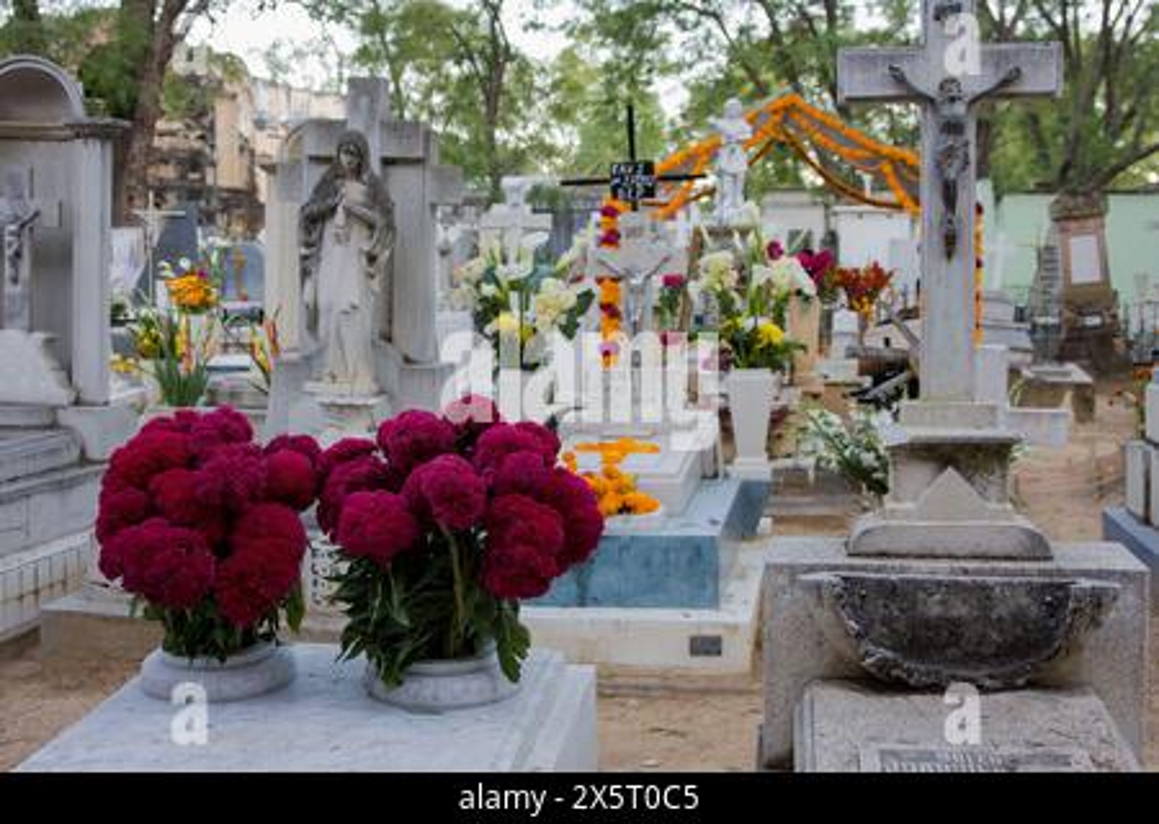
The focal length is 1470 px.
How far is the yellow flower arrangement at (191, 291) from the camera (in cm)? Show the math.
Edges: (166, 292), (217, 292)
Actual size ≈ 36.1 cm
Size in the image = 217 − 166 = 51 px
Depth = focal length × actual size / size in the image = 1470 × 36.1 / 51 = 1040.5 cm
